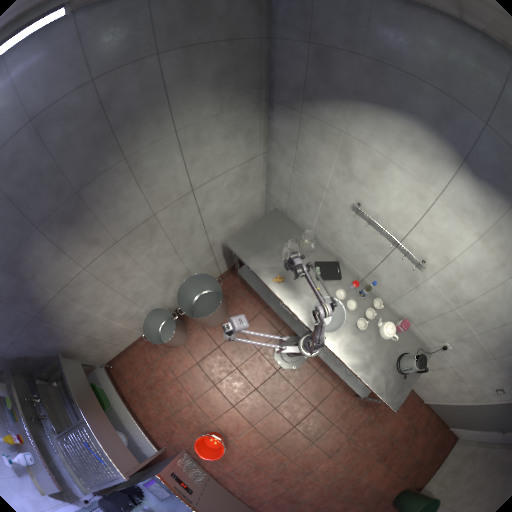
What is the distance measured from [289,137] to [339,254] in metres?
0.983

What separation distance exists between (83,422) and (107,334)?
0.915 meters

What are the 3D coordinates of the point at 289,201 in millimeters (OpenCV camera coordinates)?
(285, -464, 1745)

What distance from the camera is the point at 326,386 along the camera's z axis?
1.852 metres

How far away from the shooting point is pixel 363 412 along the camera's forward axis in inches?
65.34

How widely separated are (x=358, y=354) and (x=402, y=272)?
0.663 m

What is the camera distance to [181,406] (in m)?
1.740

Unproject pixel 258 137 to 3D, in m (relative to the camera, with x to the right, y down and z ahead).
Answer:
(0.018, -0.856, 1.365)

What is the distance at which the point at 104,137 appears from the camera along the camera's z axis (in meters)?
0.676

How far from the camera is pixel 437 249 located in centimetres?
85.9

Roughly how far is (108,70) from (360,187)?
1.404 meters

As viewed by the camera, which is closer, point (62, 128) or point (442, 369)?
point (62, 128)

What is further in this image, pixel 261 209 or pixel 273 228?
pixel 261 209

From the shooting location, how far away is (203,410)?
1734 millimetres

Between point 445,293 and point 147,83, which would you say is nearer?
point 147,83

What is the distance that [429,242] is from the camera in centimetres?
88.6

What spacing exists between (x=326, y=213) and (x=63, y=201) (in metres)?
1.647

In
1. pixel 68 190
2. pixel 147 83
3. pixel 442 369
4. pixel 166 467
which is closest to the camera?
pixel 147 83

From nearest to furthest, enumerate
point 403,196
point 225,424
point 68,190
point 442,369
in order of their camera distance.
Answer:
point 68,190 → point 403,196 → point 442,369 → point 225,424

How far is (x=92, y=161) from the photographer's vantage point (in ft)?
2.322

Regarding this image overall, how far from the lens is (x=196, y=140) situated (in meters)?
1.060

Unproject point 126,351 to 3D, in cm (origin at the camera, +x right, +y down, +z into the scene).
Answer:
(-153.1, 112.9, 199.9)

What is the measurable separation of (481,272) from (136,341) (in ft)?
10.121
